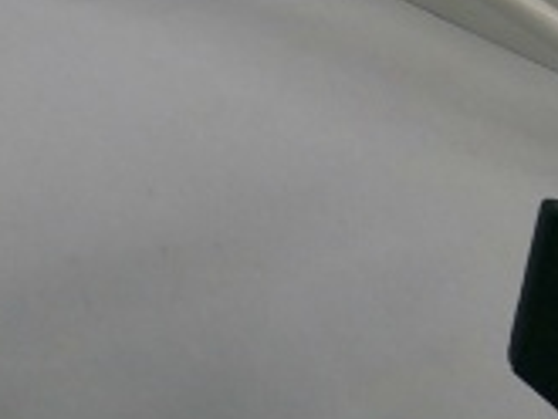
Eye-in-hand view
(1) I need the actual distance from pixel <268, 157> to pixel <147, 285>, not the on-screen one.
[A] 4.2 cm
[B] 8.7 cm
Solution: [A]
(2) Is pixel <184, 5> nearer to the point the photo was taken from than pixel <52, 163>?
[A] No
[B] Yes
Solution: [A]
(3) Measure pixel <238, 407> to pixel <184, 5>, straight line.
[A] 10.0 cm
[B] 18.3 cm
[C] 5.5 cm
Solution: [A]
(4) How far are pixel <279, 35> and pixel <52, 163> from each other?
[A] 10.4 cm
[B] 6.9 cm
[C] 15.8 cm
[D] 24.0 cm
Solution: [B]
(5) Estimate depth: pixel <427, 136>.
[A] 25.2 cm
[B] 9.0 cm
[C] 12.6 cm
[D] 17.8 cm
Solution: [D]
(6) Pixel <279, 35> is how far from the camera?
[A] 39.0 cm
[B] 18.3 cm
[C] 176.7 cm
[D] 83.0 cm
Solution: [B]
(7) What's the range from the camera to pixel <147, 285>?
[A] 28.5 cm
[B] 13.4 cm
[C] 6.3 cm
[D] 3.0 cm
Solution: [B]
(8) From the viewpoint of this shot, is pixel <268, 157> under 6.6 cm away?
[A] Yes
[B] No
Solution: [B]
